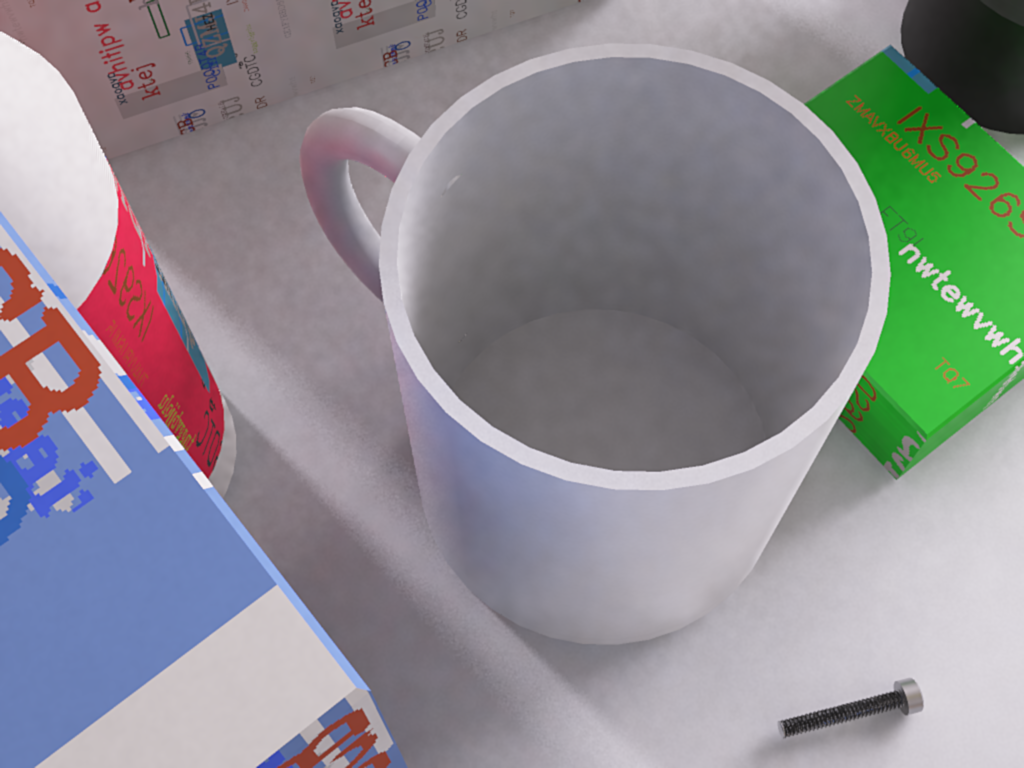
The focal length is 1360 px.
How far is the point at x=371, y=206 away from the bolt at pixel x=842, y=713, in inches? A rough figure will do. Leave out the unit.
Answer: 7
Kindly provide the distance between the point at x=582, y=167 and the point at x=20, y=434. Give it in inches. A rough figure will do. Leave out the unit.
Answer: 7
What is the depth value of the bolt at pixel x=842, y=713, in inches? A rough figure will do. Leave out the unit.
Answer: 12
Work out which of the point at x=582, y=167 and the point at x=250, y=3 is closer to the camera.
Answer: point at x=582, y=167
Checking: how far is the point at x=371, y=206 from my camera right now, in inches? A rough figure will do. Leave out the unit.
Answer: 14
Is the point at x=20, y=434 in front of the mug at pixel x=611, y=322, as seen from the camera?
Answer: Yes
